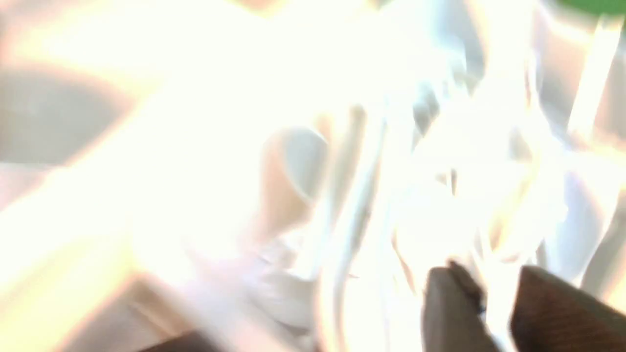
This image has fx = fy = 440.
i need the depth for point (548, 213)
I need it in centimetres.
Roughly 24.6 cm from the viewpoint.
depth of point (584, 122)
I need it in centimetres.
The camera is 27.7 cm from point (584, 122).
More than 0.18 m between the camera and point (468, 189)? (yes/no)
Yes
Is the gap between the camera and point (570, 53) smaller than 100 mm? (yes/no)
No
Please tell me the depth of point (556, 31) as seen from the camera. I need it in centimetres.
Looks like 31.0 cm.
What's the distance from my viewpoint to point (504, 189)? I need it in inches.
Approximately 10.0 in.
